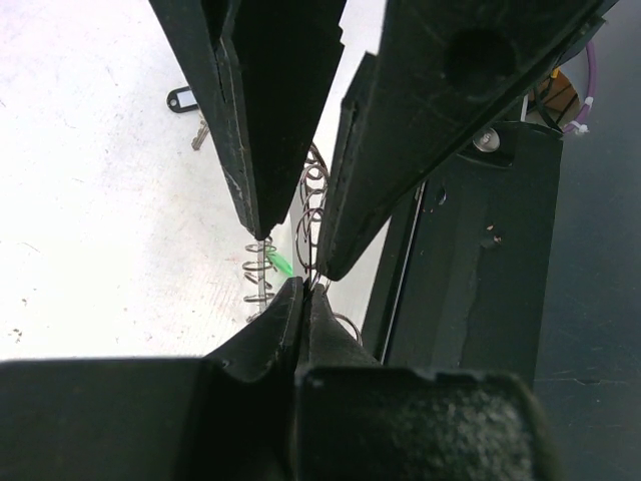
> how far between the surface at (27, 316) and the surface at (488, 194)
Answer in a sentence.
Between the surface at (27, 316) and the surface at (488, 194), the distance is 424 millimeters.
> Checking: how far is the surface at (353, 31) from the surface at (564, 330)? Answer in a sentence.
From the surface at (353, 31) to the surface at (564, 330) it is 371 millimeters.
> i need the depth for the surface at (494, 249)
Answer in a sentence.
The picture puts the surface at (494, 249) at a depth of 376 millimeters.
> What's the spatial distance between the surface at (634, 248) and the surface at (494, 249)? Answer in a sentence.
As the crow flies, the surface at (634, 248) to the surface at (494, 249) is 154 millimeters.
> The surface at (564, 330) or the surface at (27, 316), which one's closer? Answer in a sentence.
In the comparison between the surface at (27, 316) and the surface at (564, 330), the closer to the camera is the surface at (27, 316).
